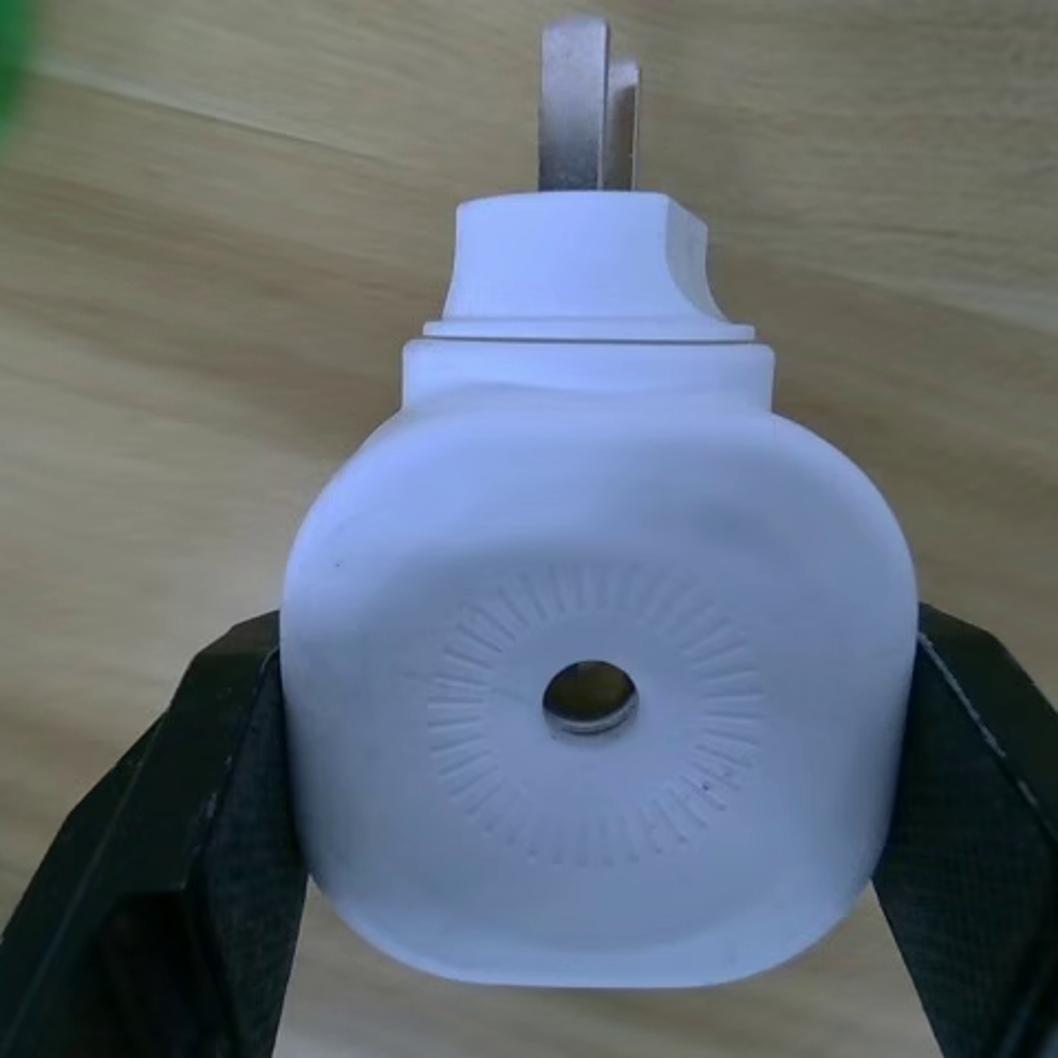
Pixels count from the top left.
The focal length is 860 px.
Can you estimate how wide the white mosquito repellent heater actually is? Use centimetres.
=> The white mosquito repellent heater: about 5.0cm.
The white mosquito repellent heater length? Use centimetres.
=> close to 9.4cm
